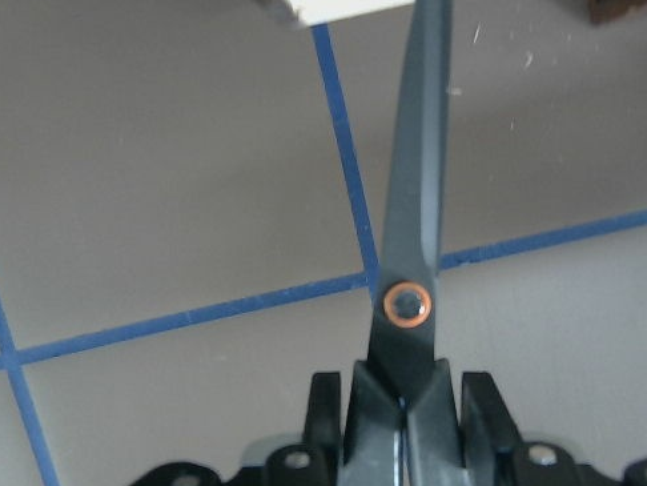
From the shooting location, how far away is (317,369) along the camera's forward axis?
404 mm

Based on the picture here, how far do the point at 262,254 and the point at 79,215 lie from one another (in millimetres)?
114

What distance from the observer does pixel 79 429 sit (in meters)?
0.411

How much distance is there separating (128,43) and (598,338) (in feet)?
1.141

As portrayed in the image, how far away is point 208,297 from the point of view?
1.304 feet

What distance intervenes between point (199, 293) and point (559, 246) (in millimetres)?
232

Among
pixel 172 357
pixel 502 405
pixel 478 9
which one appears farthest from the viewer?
pixel 172 357

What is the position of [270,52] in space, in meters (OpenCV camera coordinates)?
(-0.031, -0.113, 0.375)

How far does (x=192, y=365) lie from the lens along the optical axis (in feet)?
1.326

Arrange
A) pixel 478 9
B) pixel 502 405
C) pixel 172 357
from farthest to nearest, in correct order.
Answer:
pixel 172 357, pixel 478 9, pixel 502 405

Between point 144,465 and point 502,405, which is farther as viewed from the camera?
point 144,465

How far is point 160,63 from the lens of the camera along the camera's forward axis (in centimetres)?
37.6

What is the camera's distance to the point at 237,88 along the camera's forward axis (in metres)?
0.378

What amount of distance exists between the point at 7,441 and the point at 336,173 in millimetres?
275

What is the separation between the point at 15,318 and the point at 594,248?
37.0 centimetres

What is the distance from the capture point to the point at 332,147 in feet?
1.256

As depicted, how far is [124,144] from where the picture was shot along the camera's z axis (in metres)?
0.383

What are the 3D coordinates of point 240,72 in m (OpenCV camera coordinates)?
(-0.049, -0.102, 0.377)

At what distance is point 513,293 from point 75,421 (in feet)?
0.969

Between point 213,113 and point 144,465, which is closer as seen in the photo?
point 213,113

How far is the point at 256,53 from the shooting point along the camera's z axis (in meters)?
0.375

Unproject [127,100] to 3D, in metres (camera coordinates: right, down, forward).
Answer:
(-0.117, -0.085, 0.380)

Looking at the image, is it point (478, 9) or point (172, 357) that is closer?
point (478, 9)
